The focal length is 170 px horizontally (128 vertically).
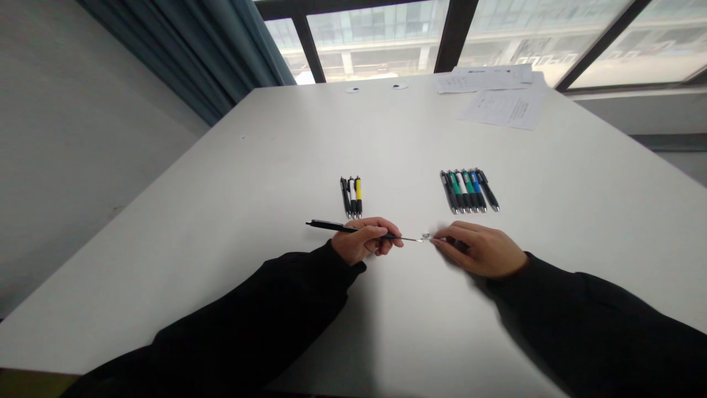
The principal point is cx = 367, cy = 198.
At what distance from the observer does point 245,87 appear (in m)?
1.027

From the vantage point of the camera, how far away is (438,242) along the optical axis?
0.942 feet

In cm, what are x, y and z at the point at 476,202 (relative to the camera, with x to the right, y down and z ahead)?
(21.2, 1.1, 33.7)

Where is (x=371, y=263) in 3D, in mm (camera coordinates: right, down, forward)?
(7, 145, 288)

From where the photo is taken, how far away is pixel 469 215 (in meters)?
0.329

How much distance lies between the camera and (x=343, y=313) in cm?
22.5

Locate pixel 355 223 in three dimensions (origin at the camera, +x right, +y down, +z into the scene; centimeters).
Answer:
(-1.8, 4.8, 25.6)

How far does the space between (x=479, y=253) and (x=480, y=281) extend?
0.070 metres

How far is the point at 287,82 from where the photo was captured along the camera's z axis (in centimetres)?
99.8

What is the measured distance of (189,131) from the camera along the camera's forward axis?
45.37 inches

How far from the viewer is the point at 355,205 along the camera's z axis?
0.354 meters

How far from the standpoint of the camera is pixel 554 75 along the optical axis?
3.680 feet

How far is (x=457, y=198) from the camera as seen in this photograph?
1.132 feet
